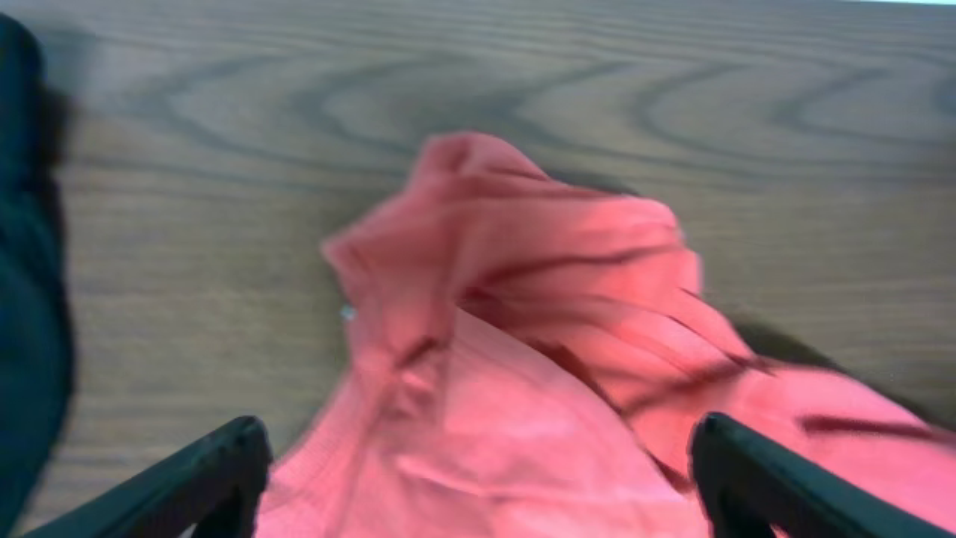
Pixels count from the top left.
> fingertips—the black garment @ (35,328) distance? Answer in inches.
9.3 inches
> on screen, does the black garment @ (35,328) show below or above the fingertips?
above
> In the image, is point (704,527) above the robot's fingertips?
no
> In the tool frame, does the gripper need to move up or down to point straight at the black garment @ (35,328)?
down
